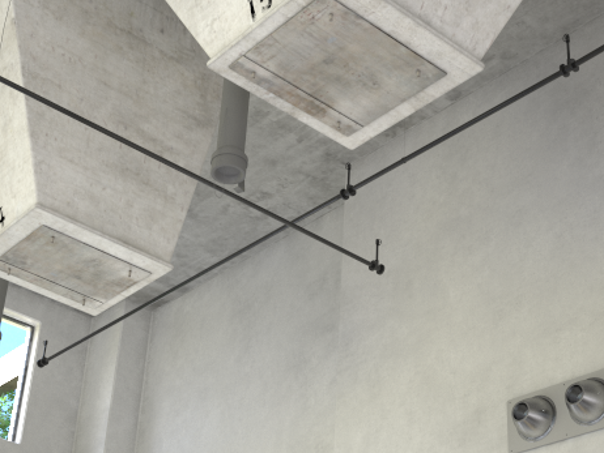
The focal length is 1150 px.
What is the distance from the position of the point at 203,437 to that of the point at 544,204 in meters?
5.26

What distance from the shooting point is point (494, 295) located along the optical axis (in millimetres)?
9812

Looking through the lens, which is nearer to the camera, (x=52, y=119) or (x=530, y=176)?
(x=52, y=119)

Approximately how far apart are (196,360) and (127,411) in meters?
1.24

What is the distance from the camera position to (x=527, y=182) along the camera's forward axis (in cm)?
1008

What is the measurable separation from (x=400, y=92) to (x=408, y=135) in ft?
15.2

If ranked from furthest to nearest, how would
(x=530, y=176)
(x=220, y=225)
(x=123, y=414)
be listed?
(x=123, y=414)
(x=220, y=225)
(x=530, y=176)

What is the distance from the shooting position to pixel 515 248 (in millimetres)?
9854

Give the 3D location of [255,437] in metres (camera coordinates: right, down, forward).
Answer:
(-0.50, 2.30, 12.35)

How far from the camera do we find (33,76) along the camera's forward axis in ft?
28.0

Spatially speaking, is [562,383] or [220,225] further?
[220,225]

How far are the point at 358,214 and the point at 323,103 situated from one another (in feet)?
15.3

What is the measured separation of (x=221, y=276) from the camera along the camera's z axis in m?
14.2

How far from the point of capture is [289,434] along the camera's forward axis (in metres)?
11.9

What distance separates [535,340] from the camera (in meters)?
9.26

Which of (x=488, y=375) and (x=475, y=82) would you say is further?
(x=475, y=82)

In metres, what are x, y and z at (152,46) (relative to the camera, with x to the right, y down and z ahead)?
(-1.23, -1.46, 9.50)

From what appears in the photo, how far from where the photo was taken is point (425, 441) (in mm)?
9712

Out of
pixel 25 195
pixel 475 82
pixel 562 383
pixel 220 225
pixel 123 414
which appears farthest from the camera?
pixel 123 414

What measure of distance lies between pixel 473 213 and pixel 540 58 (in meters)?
1.50

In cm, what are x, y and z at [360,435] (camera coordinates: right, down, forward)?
(53, 190, 1038)

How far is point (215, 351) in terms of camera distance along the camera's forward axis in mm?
13659

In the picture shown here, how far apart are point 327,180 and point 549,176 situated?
3.16 meters
